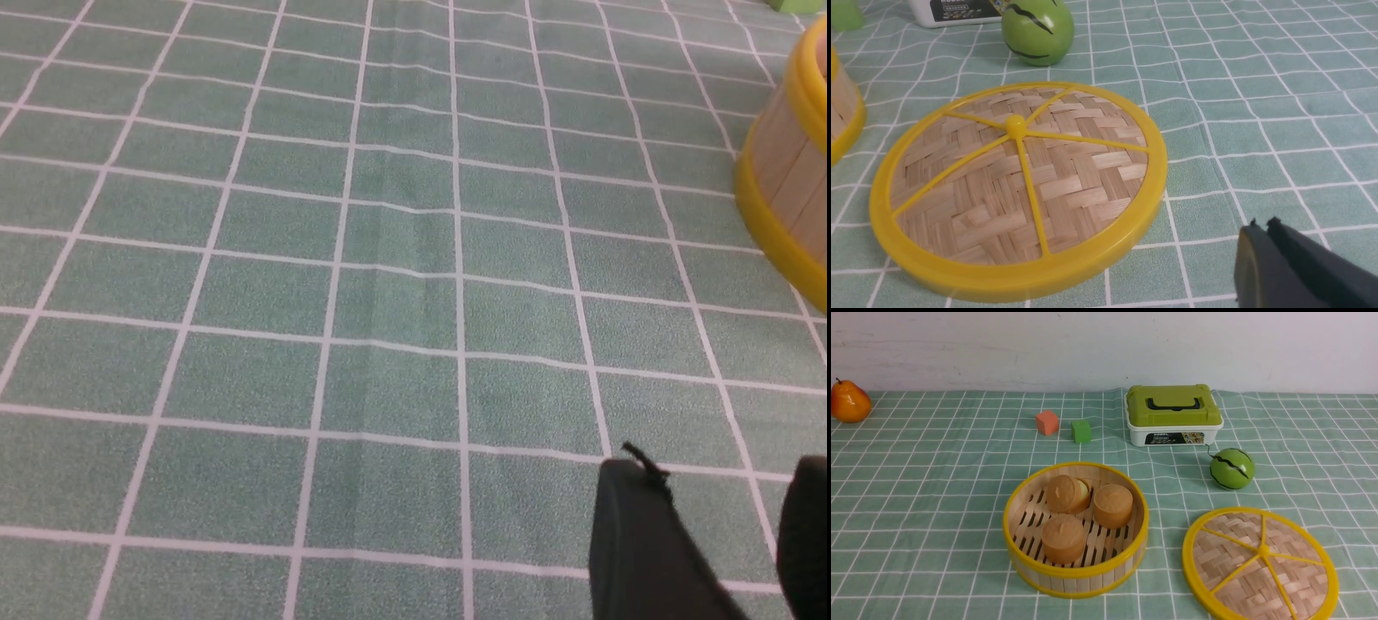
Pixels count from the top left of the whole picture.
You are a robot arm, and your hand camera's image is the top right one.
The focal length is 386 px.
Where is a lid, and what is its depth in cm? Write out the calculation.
Location: (1018, 188)
Edges: (872, 227), (1167, 156)
Span in pixels = sqrt((1167 - 872)^2 + (227 - 156)^2) = 303 px
Actual span: about 20.5 cm
Depth = focal length * actual span / span in pixels = 386 * 20.5 / 303 = 26.1 cm
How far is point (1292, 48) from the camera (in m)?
0.427
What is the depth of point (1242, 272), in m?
0.108
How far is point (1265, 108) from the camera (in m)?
0.354
